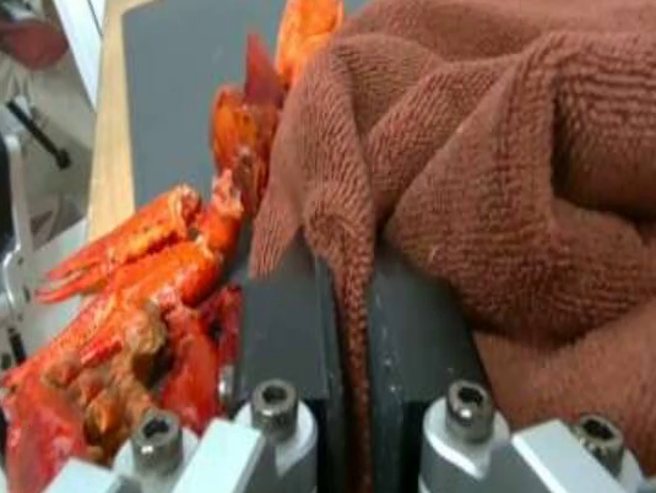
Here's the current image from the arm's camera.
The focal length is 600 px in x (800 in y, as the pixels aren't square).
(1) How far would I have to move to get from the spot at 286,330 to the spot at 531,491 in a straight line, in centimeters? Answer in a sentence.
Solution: Measured in 3D, the distance from the spot at 286,330 to the spot at 531,491 is 4.4 cm.
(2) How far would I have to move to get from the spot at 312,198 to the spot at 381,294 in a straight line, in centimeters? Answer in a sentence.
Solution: Measured in 3D, the distance from the spot at 312,198 to the spot at 381,294 is 2.6 cm.
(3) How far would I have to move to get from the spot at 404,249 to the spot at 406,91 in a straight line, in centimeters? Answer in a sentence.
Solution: Measured in 3D, the distance from the spot at 404,249 to the spot at 406,91 is 3.5 cm.
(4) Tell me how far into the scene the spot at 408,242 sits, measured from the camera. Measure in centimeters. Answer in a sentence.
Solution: The camera is separated from the spot at 408,242 by 11.8 cm.
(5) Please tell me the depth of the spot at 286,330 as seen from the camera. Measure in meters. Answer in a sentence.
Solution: The distance from the camera to the spot at 286,330 is 0.103 m.
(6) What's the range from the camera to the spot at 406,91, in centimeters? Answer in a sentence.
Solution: The spot at 406,91 is at a depth of 14.0 cm.
